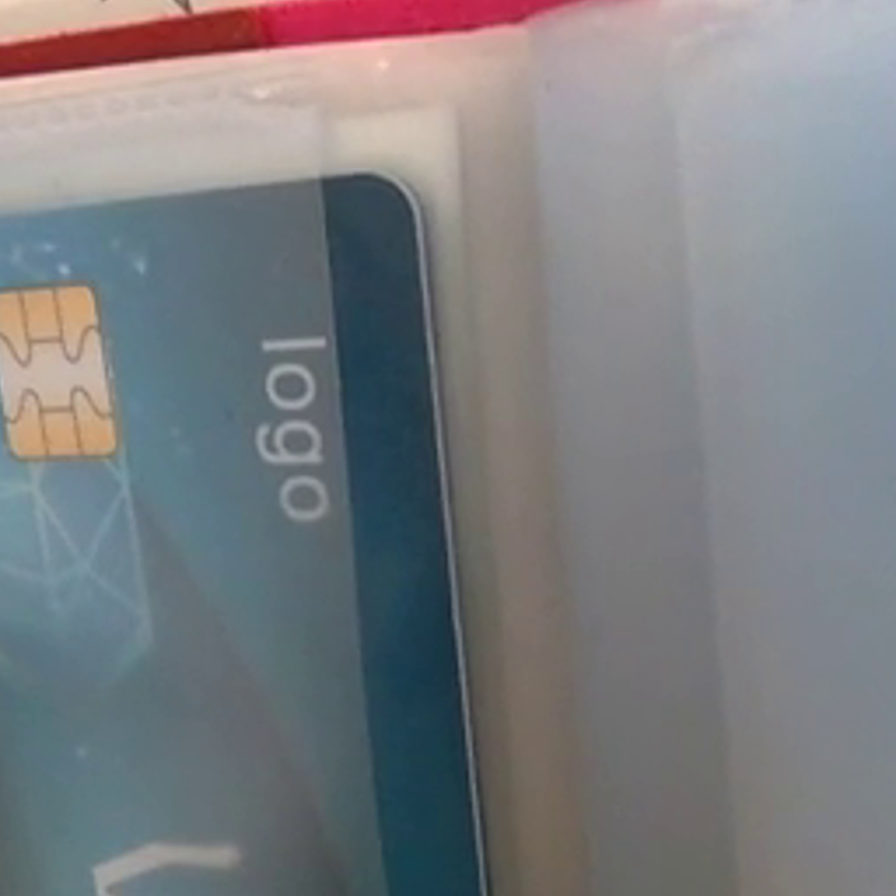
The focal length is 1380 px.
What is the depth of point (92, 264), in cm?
8.6
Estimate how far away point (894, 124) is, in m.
0.075
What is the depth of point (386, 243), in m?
0.081
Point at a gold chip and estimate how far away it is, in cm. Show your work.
Pixel: (54, 376)
Endpoints: (40, 289), (63, 455)
Apparent size = √((63 - 40)² + (455 - 289)²) = 168 px
True size ≈ 1.1 cm
Distance = focal length · true size / apparent size = 1380 · 1.1 / 168 = 9.0 cm
